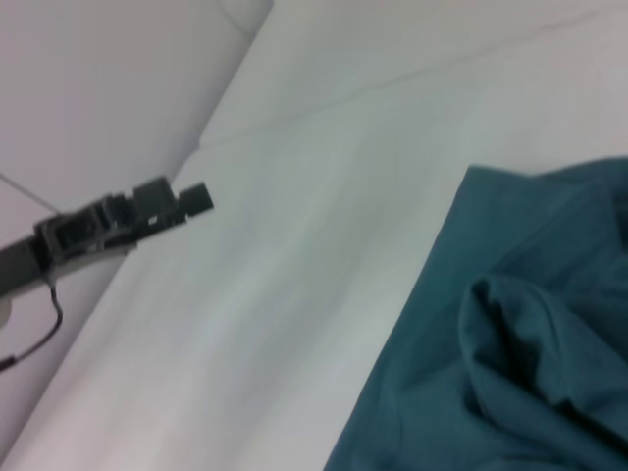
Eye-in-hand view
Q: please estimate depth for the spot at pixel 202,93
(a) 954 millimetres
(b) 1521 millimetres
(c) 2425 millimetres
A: (a) 954 millimetres
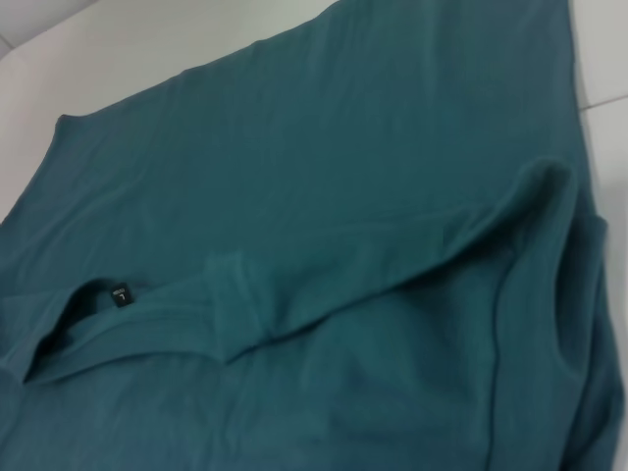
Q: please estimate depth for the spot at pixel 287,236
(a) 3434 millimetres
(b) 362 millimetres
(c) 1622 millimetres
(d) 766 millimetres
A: (b) 362 millimetres
